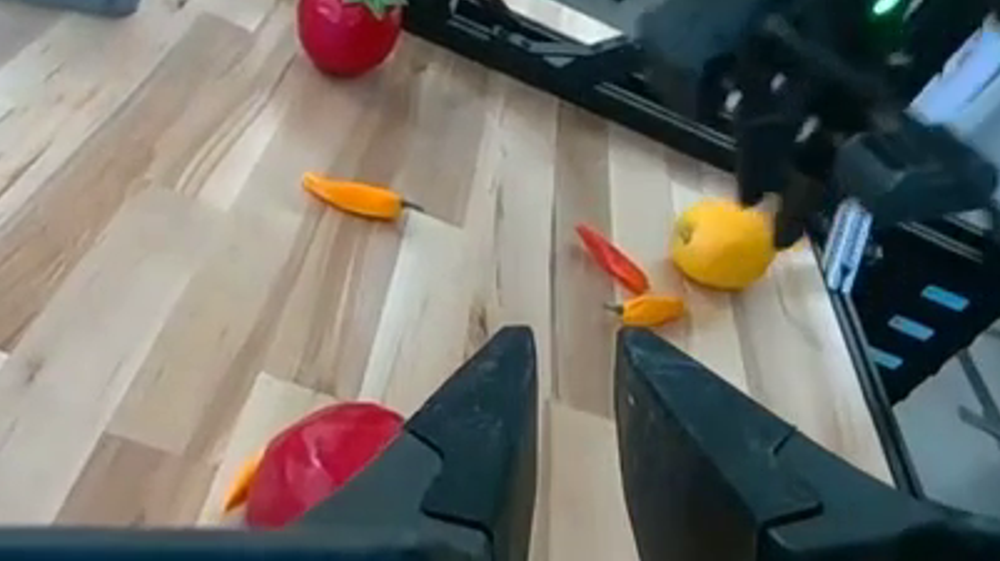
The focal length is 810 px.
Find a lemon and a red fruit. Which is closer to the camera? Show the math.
Lemon: at (721, 245), depth ≈ 51.4 cm
Red fruit: at (317, 455), depth ≈ 26.4 cm
Compare the depths: 26.4 < 51.4
Closer: red fruit
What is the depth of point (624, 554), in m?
0.354
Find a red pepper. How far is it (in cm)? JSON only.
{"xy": [612, 260], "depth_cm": 49.4}
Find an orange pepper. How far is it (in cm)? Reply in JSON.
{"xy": [357, 198], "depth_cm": 43.8}
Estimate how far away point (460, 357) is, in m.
0.397
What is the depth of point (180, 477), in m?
0.296
